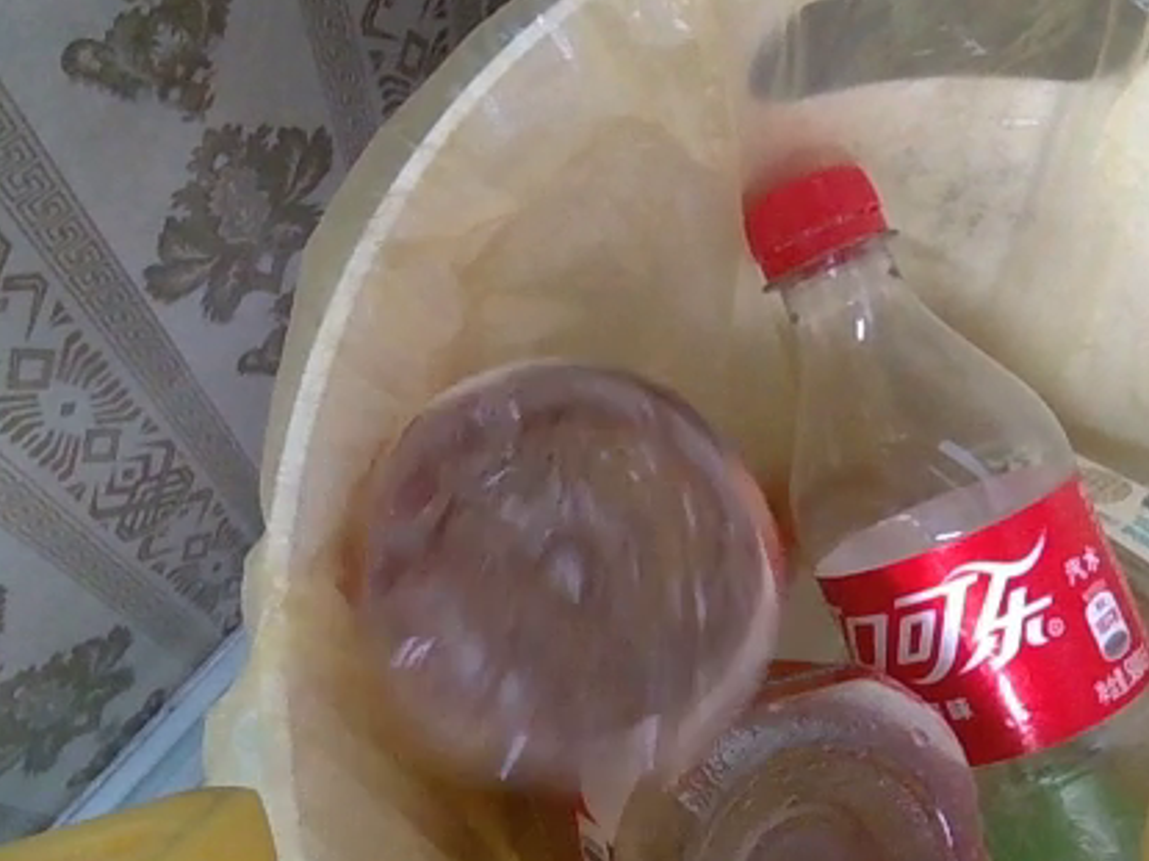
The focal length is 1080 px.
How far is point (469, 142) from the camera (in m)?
0.154
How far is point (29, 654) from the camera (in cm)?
34.1
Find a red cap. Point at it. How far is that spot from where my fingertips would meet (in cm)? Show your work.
Where the fingertips would meet: pixel (708, 833), depth ≈ 9.4 cm
Red cap: pixel (818, 214), depth ≈ 23.5 cm
Ahead = object depth - fingertip depth = 23.5 - 9.4 = 14.1 cm
Right of the fingertips ≈ 2.7 cm
Down from the fingertips ≈ -8.3 cm
Straight-line distance = √(ahead² + right² + down²) = √(14.1² + 2.7² + (-8.3)²) = 16.6 cm
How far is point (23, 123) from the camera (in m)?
0.225
